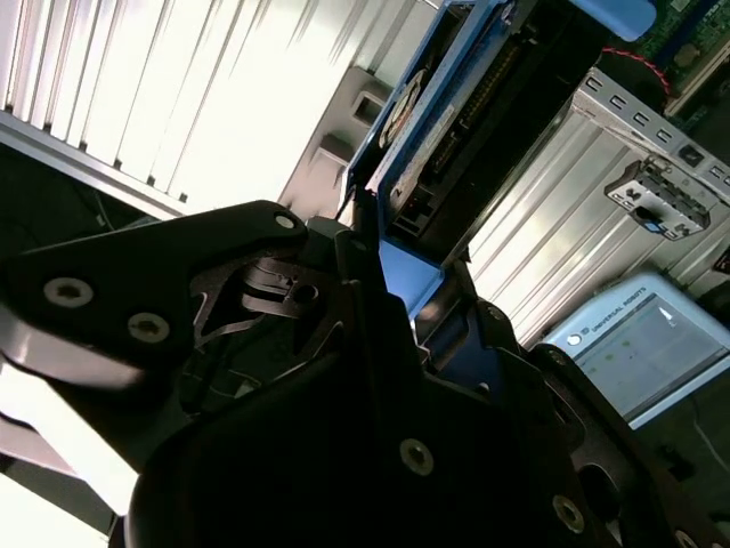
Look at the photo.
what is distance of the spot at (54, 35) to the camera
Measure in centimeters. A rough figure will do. 44
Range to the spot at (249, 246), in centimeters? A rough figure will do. 10
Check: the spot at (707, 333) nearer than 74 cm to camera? Yes
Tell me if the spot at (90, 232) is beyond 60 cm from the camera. Yes
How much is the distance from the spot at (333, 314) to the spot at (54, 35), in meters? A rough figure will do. 0.52
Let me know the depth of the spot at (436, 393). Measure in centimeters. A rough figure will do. 9
